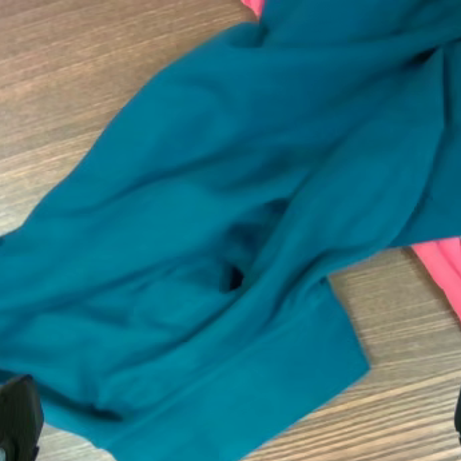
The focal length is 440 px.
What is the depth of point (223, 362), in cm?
32.8
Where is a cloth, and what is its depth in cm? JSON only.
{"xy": [366, 126], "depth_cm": 32.2}
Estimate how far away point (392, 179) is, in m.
0.310
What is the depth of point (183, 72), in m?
0.335
